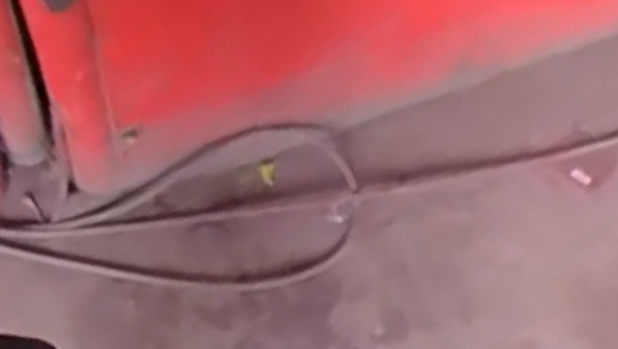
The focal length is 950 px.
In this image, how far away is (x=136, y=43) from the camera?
4.547 ft

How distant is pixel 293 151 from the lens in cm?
176.9

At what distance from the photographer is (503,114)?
5.939ft

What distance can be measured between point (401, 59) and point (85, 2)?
0.570m

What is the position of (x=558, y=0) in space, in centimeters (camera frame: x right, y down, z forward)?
(42.7, -29.7, 164.1)

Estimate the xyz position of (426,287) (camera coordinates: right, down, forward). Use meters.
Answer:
(0.208, 0.200, 1.666)

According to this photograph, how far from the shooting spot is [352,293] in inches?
64.45

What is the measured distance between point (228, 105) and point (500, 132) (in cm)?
55.1

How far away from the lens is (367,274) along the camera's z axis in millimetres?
1657

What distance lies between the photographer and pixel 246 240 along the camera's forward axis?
165.6cm

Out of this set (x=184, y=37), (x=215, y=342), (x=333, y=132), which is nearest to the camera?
(x=184, y=37)

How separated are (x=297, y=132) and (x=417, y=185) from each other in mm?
242

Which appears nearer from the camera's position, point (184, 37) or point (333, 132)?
point (184, 37)

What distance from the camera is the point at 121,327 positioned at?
5.342 ft

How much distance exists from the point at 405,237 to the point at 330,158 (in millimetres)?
210

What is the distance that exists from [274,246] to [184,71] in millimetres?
373

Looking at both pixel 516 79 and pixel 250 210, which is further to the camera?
pixel 516 79

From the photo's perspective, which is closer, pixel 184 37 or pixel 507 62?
pixel 184 37

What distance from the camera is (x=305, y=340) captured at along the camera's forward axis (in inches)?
63.26

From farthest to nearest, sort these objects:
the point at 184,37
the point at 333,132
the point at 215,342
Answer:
the point at 333,132 > the point at 215,342 > the point at 184,37

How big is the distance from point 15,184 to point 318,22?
62.9 centimetres

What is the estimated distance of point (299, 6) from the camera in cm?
140.5

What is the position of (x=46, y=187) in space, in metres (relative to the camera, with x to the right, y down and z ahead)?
(-0.458, 0.022, 1.652)
